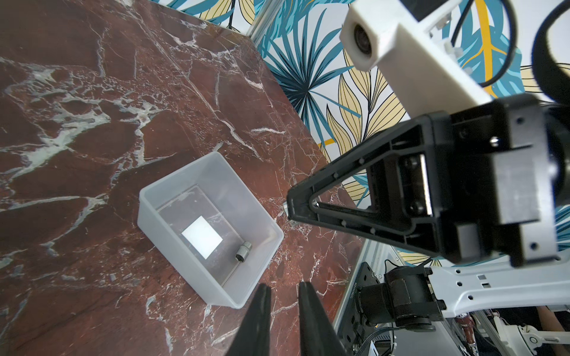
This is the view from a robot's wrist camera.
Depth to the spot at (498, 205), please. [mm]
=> 77 mm.
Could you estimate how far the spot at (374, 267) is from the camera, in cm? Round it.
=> Approximately 54 cm.
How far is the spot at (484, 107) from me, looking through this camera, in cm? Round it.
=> Looks like 8 cm.
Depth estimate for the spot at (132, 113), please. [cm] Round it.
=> Somewhere near 29 cm.
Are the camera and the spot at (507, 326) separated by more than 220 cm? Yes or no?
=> No.
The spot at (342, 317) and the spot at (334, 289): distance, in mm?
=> 45 mm or so.
